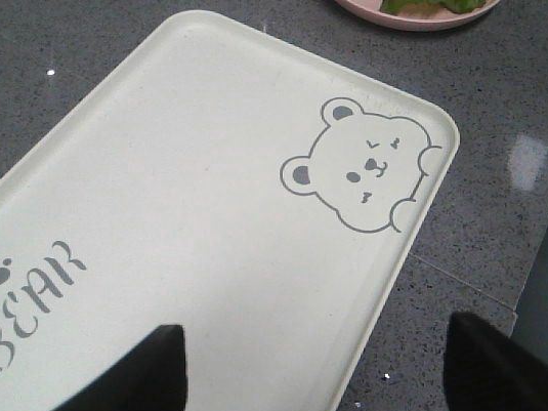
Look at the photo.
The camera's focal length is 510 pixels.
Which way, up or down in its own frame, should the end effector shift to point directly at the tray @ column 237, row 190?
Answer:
Down.
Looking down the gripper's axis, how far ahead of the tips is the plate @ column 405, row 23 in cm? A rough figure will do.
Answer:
37 centimeters.
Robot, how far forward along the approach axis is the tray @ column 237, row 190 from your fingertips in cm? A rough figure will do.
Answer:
25 centimeters.
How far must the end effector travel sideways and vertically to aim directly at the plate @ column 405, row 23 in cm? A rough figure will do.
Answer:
Right 9 centimeters, then up 7 centimeters.
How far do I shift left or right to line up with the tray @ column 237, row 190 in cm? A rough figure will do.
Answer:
Left 5 centimeters.
